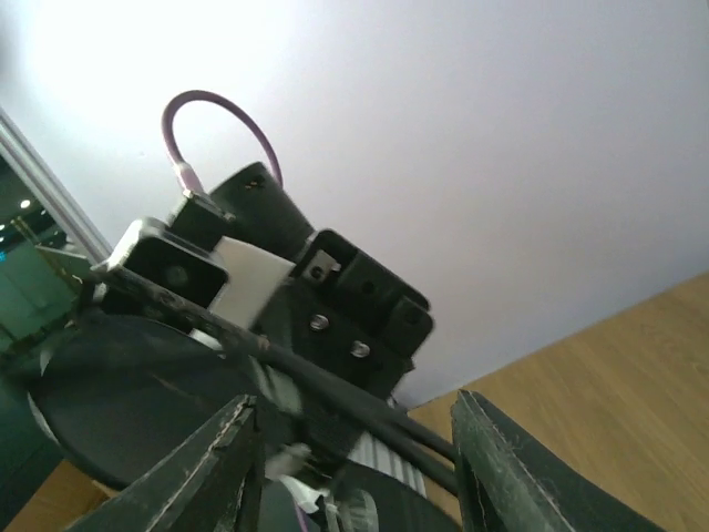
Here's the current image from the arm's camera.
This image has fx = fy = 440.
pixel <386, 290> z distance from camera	20.2 cm
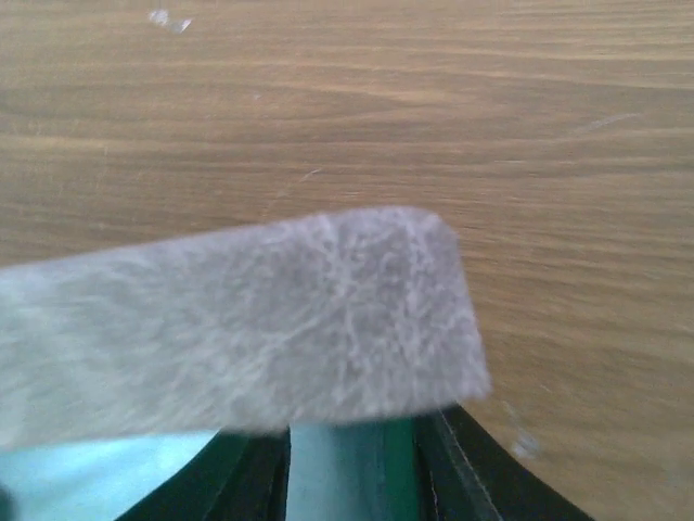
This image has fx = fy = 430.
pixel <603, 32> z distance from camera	11.9 cm
